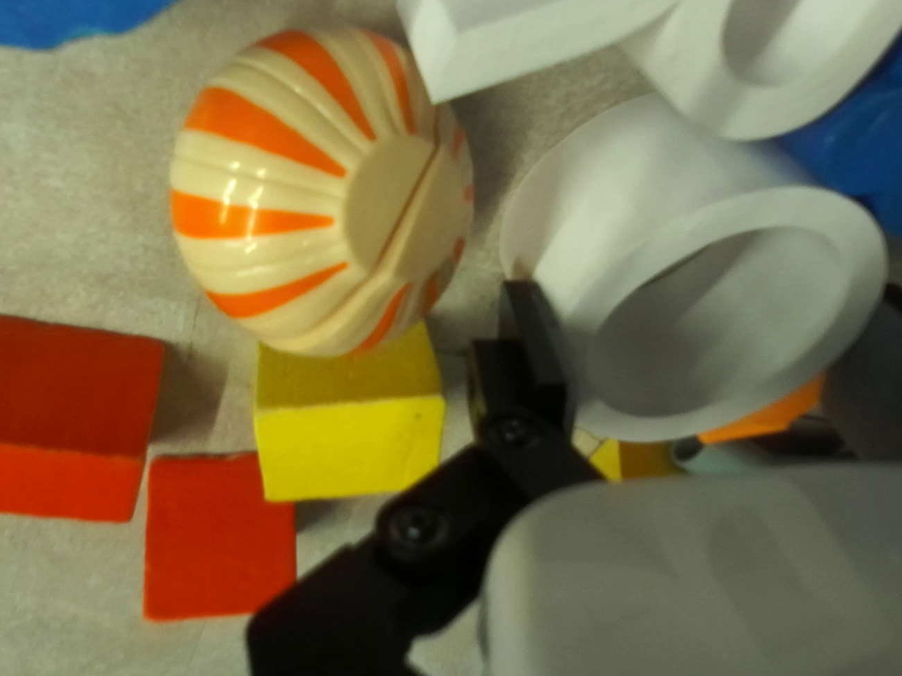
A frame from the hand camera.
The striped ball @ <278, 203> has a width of 5 centimetres.
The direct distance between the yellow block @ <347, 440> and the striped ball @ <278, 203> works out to 7 centimetres.
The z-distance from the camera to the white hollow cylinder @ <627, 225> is 13 centimetres.
